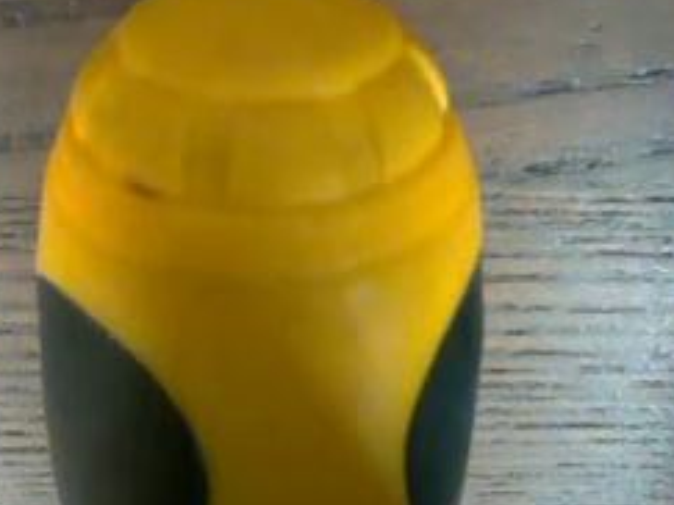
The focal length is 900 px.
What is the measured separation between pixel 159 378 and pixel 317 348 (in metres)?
0.01

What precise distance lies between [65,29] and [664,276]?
0.05 m

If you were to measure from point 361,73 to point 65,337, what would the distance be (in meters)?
0.03

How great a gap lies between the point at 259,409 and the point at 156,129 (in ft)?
0.06

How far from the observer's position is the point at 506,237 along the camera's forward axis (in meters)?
0.08

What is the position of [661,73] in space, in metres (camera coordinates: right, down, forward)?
(0.024, -0.014, 0.070)

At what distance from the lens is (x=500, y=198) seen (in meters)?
0.07

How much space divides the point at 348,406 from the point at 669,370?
0.04m

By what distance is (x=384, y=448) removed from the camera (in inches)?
2.37

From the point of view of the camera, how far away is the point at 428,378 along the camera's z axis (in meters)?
0.06

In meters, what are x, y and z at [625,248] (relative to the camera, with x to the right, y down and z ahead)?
(0.024, 0.000, 0.078)

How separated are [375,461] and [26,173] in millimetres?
36

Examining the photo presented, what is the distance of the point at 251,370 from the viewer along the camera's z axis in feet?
0.19

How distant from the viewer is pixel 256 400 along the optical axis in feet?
0.19

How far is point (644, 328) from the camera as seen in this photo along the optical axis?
82 mm

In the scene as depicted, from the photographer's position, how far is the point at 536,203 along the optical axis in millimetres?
75

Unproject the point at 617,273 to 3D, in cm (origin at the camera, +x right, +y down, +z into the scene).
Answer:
(2.4, 0.2, 7.9)

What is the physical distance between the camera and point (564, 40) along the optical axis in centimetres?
6.8
